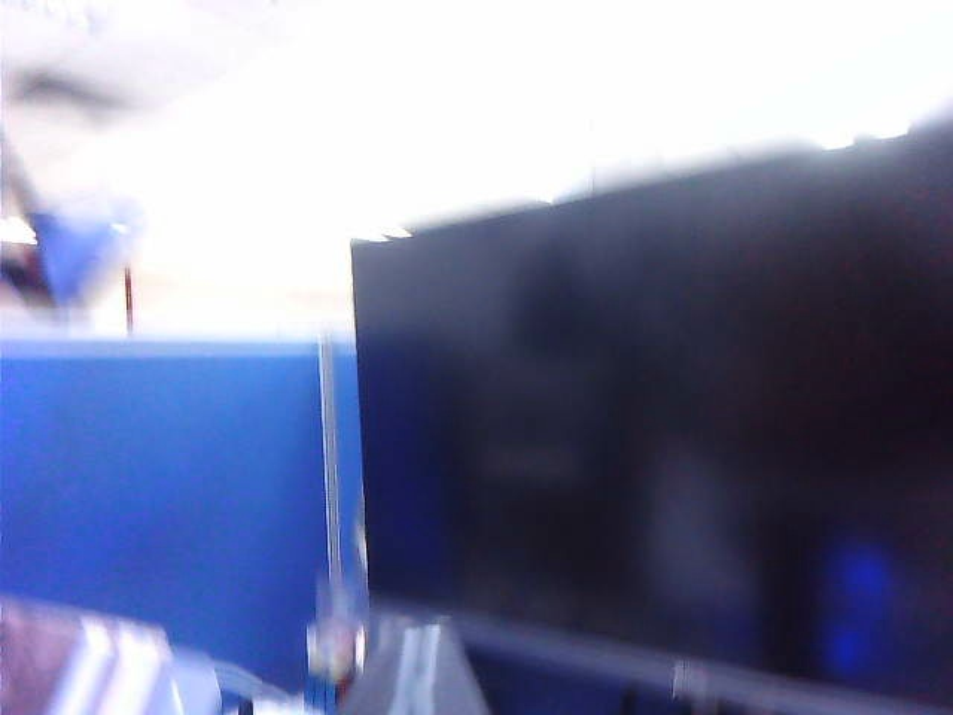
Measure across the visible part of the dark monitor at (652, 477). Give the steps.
Physical size ≈ 33.7 cm
Endpoints: (652, 185), (652, 647)
Size in the image = 647 − 185 = 462 px
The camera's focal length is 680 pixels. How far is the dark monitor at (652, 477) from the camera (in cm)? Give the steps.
Distance from the camera = focal length × physical size / size in the image = 680 × 33.7 / 462 = 49.6 cm
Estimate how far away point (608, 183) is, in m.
0.513
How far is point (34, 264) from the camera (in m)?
0.375
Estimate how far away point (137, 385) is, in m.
0.696
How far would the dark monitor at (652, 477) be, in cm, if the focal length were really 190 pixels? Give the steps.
Distance from the camera = focal length × physical size / size in the image = 190 × 33.7 / 462 = 13.9 cm
